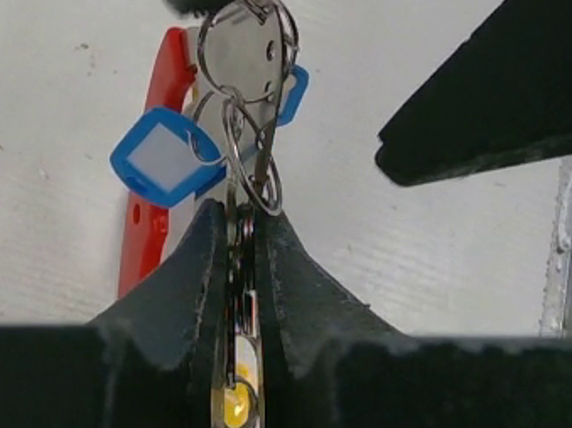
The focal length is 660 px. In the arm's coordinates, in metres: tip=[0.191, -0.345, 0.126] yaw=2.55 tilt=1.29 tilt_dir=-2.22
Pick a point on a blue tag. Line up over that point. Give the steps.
Blue tag: at (156, 162)
Spot straight below the gripper: (249, 214)
Gap right in the picture ~ -0.021 m
Gap up in the picture ~ 0.014 m
Picture right, in the arm's axes = (cos(yaw), sin(yaw)) = (cos(2.55), sin(2.55)) = (-0.830, 0.558)
Picture up, in the arm's axes = (-sin(yaw), cos(yaw)) = (-0.558, -0.830)
Move = gap right * picture right + gap up * picture up = -0.021 * (-0.830, 0.558) + 0.014 * (-0.558, -0.830) = (0.010, -0.023) m
New position = tip + move = (0.191, -0.345) + (0.010, -0.023) = (0.201, -0.368) m
Distance to move = sqrt(0.010**2 + (-0.023)**2) = 0.025 m
Already lined up (within 0.02 m)? 0.025 >= 0.02, so no
